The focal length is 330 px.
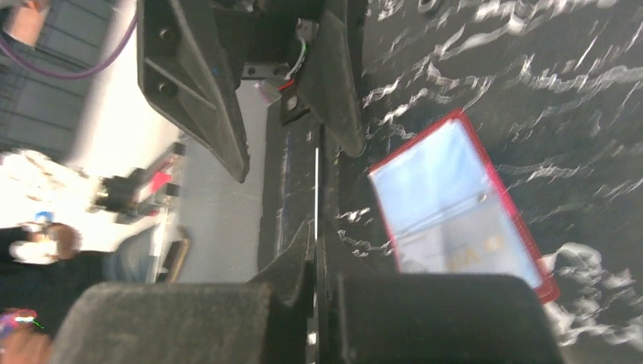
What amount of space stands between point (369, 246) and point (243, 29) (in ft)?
0.71

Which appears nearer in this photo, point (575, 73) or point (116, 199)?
point (575, 73)

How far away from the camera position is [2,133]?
5.693 feet

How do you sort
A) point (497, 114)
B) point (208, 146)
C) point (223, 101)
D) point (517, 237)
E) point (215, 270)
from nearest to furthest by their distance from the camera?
point (223, 101) → point (208, 146) → point (517, 237) → point (497, 114) → point (215, 270)

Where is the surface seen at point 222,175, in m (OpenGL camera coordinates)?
(-0.186, 0.018, -0.613)

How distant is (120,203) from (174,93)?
953mm

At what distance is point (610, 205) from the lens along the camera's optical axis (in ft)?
0.63

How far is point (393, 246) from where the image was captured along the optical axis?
29.6 centimetres

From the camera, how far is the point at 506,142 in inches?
9.61

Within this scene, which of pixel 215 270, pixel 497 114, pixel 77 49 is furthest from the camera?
pixel 77 49

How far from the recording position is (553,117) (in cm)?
22.4

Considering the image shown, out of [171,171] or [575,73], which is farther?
[171,171]

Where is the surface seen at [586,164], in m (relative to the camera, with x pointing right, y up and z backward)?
(0.166, 0.013, -0.204)

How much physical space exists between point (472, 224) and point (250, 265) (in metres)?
0.32

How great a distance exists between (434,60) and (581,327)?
0.24 m

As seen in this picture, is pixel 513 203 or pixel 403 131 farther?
pixel 403 131

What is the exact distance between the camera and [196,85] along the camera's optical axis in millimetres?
161

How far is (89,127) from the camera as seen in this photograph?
6.632 ft

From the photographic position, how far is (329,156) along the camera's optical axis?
396 mm

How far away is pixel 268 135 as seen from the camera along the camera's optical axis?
20.47 inches

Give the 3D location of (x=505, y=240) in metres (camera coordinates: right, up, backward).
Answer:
(0.124, -0.038, -0.222)

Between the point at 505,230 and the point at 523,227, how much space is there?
0.038 ft

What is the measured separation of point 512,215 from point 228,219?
43.6 cm
